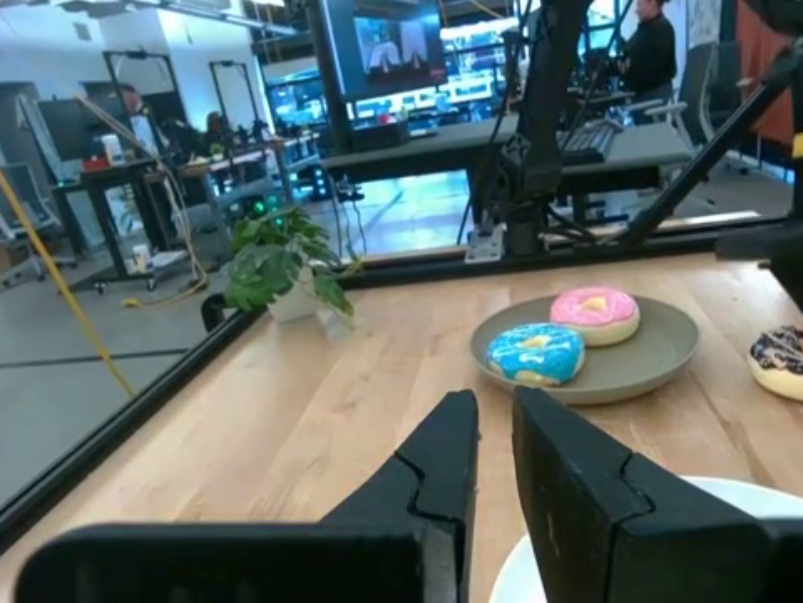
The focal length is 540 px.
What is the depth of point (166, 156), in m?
3.77
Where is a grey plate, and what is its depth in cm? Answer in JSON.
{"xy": [624, 365], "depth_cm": 45.5}
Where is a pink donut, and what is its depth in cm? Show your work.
Pixel: (598, 310)
Edge pixels: (551, 316), (639, 316)
Size in pixels = 639 - 551 = 88 px
True size ~ 7.8 cm
Distance from the camera = focal length * true size / size in pixels = 540 * 7.8 / 88 = 47.9 cm
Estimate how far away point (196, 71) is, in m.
4.23
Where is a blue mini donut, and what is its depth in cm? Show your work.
Pixel: (536, 354)
Edge pixels: (487, 355), (583, 355)
Size in pixels = 583 - 487 = 96 px
True size ~ 7.9 cm
Distance from the camera = focal length * true size / size in pixels = 540 * 7.9 / 96 = 44.4 cm
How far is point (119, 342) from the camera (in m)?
2.99
